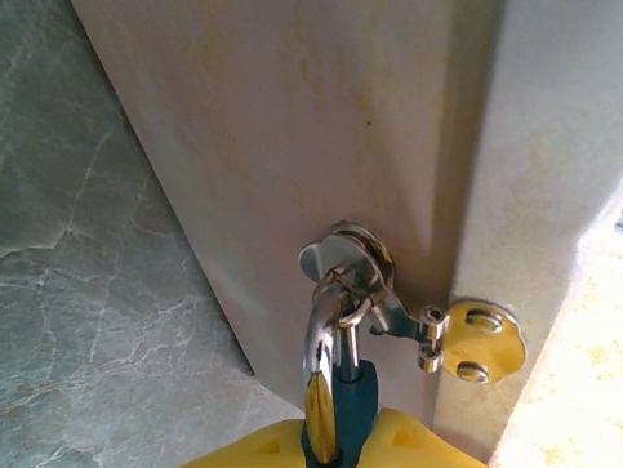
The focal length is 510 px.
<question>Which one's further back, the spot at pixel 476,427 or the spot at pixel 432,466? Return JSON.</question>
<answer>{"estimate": "spot at pixel 476,427"}</answer>
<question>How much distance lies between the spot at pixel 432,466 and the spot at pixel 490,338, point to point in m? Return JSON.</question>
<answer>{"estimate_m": 0.021}</answer>
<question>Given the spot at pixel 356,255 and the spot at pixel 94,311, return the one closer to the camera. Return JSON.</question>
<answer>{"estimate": "spot at pixel 356,255"}</answer>
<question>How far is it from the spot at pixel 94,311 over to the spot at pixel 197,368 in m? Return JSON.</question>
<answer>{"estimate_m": 0.051}</answer>
